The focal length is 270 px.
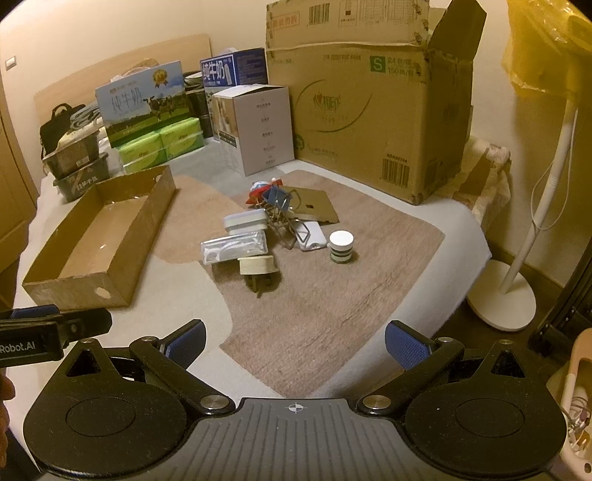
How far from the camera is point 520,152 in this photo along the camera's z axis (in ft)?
2.18

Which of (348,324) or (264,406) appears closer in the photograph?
(264,406)

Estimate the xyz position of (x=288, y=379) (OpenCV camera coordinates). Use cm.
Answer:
(-0.6, 12.0, 24.9)

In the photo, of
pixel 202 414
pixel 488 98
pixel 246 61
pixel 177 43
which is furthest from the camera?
pixel 177 43

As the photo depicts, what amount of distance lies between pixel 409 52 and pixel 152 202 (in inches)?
19.49

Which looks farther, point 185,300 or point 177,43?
point 177,43

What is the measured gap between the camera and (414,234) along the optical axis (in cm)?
39.6

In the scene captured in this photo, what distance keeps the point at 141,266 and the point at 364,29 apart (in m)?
0.53

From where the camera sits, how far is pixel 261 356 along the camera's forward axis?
0.885ft

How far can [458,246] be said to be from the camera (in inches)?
14.79

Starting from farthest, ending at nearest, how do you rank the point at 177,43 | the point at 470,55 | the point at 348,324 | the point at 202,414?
the point at 177,43, the point at 470,55, the point at 348,324, the point at 202,414

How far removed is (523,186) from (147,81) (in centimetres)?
128.6

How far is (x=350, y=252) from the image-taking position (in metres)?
0.36

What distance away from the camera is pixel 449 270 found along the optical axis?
0.35 metres

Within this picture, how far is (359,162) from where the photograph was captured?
0.50 m

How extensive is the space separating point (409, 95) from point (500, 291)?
2.735 ft

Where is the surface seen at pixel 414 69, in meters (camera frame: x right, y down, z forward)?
(0.177, -0.277, 0.313)

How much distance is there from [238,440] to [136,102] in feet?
2.89

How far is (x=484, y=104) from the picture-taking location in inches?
26.74

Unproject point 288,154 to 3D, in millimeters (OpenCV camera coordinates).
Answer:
(-17, -240, 620)

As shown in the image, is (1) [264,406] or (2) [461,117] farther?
(2) [461,117]

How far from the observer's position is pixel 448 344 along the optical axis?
8.1cm

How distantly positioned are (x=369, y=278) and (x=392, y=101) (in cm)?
28.5
